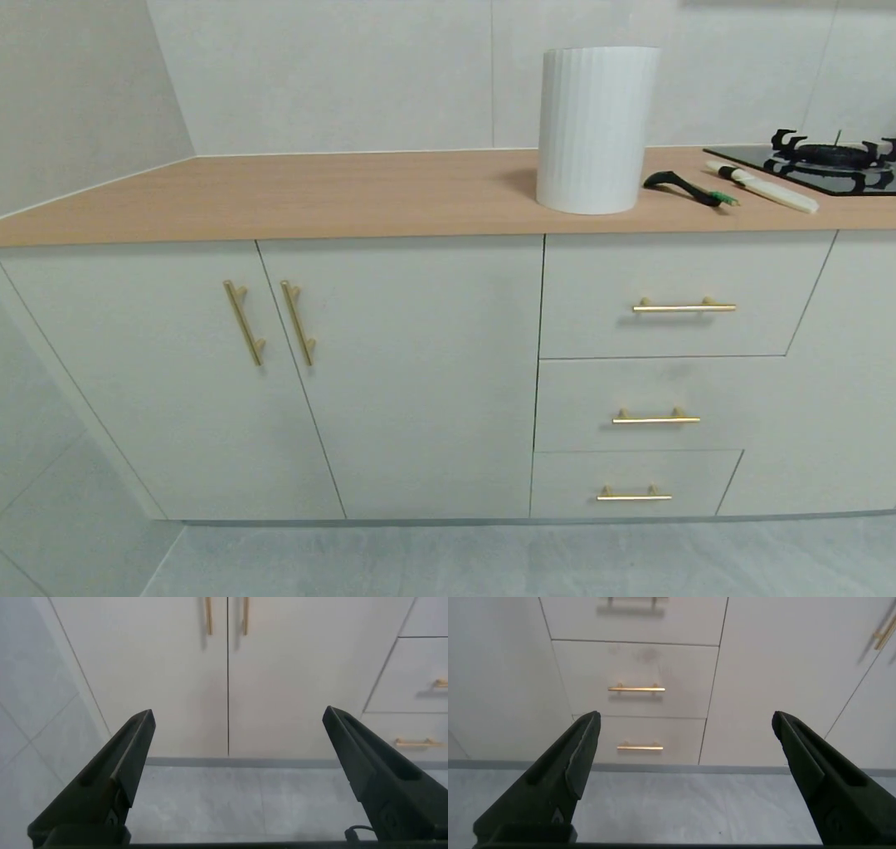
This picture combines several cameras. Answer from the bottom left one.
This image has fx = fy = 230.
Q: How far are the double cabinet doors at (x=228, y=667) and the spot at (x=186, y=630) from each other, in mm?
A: Approximately 132 mm
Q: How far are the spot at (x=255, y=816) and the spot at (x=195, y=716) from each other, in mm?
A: Approximately 380 mm
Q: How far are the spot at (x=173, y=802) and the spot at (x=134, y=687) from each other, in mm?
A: Approximately 413 mm
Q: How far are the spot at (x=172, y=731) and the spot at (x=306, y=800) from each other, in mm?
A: Approximately 512 mm
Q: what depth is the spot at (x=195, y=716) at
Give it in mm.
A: Approximately 680 mm
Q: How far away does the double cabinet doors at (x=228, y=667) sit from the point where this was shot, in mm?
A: Approximately 581 mm
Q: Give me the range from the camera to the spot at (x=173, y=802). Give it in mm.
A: Approximately 790 mm
